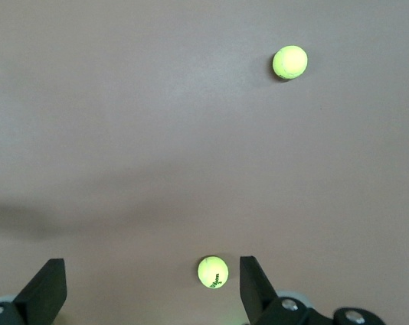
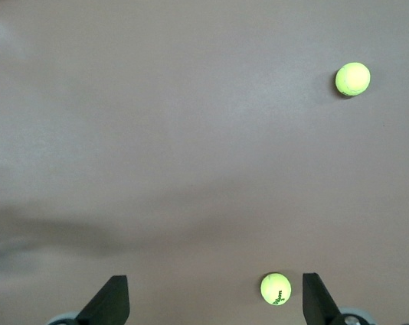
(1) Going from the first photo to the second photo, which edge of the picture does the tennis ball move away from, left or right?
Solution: left
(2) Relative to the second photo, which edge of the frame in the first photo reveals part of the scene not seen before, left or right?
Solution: right
